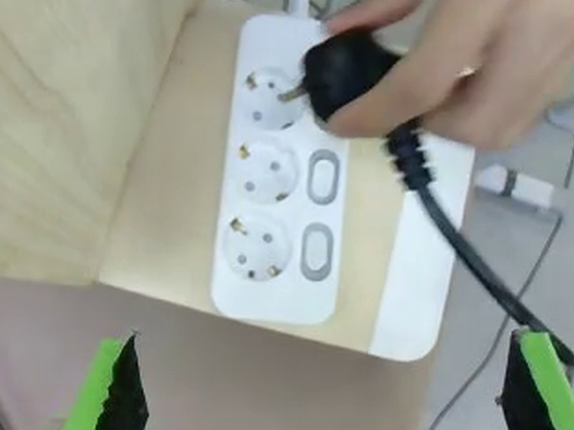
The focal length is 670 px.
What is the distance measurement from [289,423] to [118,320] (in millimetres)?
133

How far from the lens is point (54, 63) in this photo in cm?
19.9

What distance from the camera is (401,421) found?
17.56 inches

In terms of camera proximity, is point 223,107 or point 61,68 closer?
point 61,68

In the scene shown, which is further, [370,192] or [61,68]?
[370,192]

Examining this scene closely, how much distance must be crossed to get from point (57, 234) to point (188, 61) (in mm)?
180

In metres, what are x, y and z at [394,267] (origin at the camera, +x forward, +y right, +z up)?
(0.407, 0.066, -0.033)

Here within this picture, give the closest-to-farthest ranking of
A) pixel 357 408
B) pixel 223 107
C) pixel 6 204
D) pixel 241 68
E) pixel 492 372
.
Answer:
pixel 6 204 < pixel 241 68 < pixel 223 107 < pixel 357 408 < pixel 492 372

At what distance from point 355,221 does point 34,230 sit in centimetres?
22.2

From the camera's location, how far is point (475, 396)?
1.379 meters

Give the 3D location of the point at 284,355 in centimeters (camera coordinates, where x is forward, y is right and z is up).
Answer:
(44.2, -0.2, -9.5)

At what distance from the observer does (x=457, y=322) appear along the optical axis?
4.543 feet

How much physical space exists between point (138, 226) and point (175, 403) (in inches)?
4.88

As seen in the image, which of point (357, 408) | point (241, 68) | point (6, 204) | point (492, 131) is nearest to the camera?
point (6, 204)

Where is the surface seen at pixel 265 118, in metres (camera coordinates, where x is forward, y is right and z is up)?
(0.372, -0.012, 0.054)

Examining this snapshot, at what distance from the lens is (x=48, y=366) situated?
1.386 ft

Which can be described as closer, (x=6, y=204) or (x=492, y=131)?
(x=6, y=204)

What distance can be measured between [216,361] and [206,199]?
112 mm

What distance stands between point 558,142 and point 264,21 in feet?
4.112

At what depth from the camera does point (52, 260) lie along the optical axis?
0.275m

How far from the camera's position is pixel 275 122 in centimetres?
37.2

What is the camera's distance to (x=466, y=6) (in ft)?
0.722

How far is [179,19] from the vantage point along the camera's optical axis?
394 millimetres
